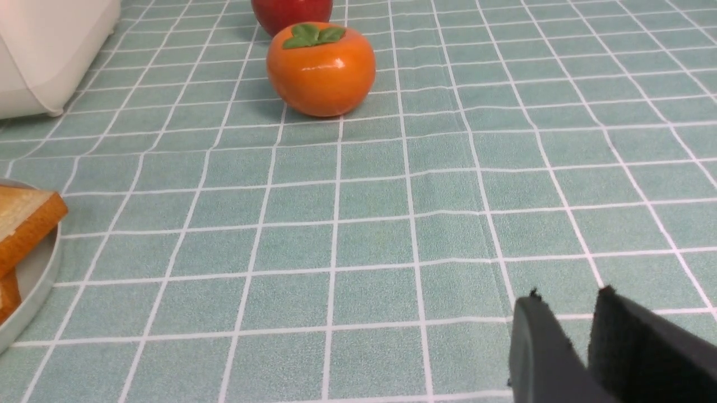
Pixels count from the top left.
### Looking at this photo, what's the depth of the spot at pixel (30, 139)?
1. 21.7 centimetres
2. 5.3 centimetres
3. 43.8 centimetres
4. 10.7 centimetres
3

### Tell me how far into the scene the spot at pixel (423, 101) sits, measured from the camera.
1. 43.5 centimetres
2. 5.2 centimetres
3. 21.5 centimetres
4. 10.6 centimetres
1

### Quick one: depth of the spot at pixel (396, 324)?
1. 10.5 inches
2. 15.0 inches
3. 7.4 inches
1

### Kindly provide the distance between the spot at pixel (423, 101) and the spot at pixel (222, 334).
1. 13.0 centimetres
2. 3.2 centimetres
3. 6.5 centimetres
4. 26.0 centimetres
4

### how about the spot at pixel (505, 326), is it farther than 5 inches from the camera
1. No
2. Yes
2

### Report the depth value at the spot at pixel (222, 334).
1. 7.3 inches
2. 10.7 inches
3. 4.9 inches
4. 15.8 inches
2

